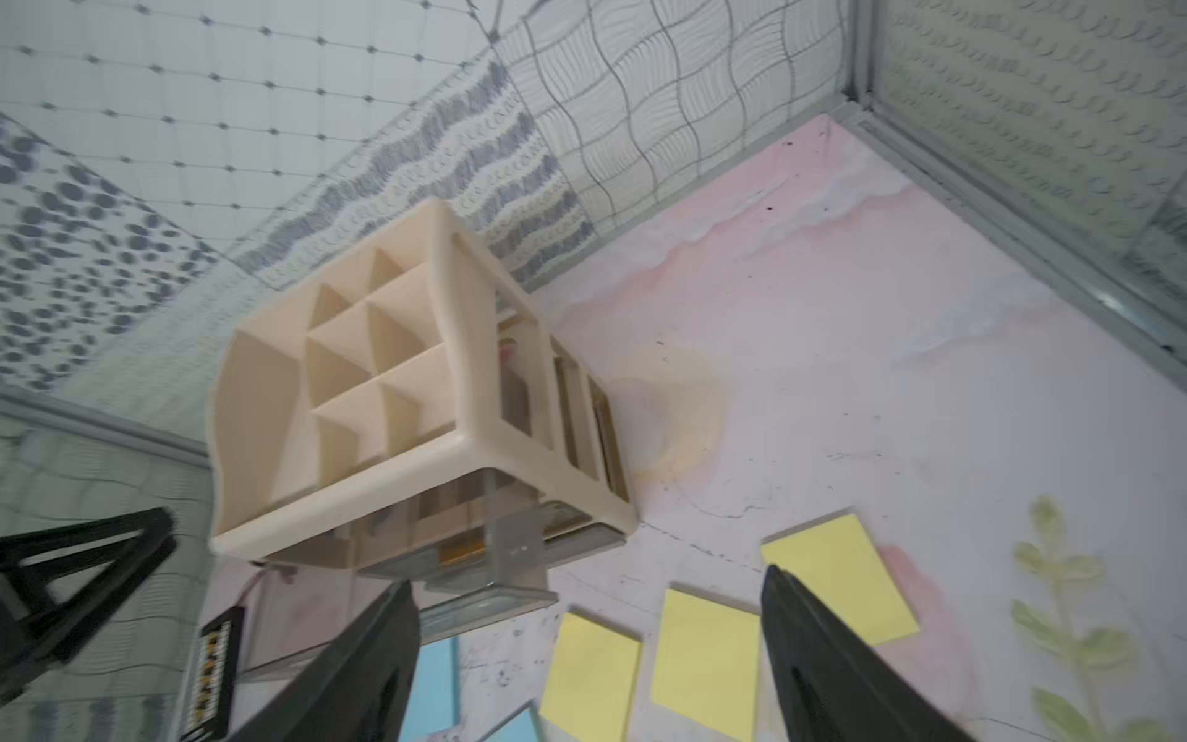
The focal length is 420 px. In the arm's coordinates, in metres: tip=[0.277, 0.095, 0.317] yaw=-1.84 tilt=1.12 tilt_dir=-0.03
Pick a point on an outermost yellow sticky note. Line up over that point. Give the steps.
Outermost yellow sticky note: at (595, 655)
Spot straight below the gripper: (763, 648)
Gap right in the picture ≈ -0.140 m
Gap up in the picture ≈ -0.003 m
Picture right, in the arm's axes = (cos(yaw), sin(yaw)) = (cos(-1.84), sin(-1.84)) = (-0.266, -0.964)
Picture up, in the arm's axes = (-sin(yaw), cos(yaw)) = (0.964, -0.266)
Move = gap right × picture right + gap up × picture up = -0.140 × (-0.266, -0.964) + (-0.003) × (0.964, -0.266) = (0.034, 0.136) m
Target = tip + move = (0.277, 0.095) + (0.034, 0.136) = (0.311, 0.231) m
Distance to move = √(0.034² + 0.136²) = 0.140 m
Already lined up (within 0.02 m)? 0.140 ≥ 0.02, so no
